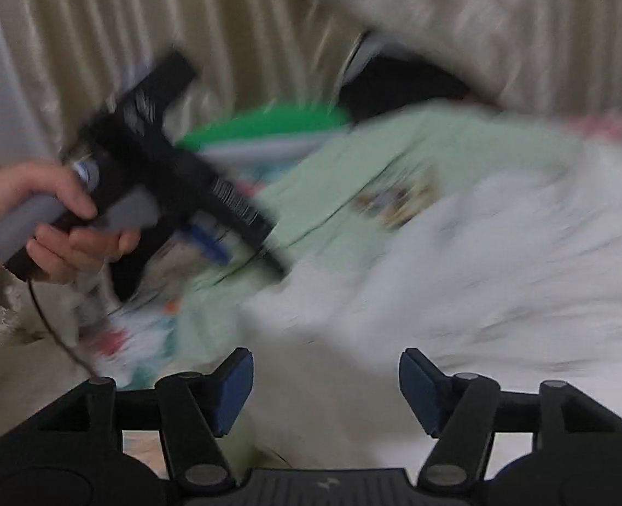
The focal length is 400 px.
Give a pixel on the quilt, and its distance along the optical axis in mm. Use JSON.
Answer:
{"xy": [379, 155], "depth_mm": 641}

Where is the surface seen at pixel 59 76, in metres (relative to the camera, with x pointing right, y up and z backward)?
(-0.690, 0.483, -0.889)

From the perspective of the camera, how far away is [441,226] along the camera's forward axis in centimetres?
45.9

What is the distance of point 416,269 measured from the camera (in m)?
0.41

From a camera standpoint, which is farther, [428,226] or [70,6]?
[70,6]

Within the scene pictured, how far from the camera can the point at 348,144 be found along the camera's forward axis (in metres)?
0.66

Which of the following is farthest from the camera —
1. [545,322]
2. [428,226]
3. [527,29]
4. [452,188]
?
[527,29]

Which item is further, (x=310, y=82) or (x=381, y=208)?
(x=310, y=82)

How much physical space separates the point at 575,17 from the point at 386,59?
0.75 metres

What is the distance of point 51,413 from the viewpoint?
0.07 meters

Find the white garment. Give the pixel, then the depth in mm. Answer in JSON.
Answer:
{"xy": [516, 276], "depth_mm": 372}

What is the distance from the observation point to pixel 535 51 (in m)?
0.91

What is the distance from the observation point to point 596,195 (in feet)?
1.36

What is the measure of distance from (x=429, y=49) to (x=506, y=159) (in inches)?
14.27

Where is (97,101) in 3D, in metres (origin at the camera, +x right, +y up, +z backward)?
(-0.595, 0.423, -0.970)

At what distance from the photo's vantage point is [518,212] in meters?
0.43

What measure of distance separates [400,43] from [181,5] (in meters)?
0.53

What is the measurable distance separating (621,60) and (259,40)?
1.23 m

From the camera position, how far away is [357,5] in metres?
0.79
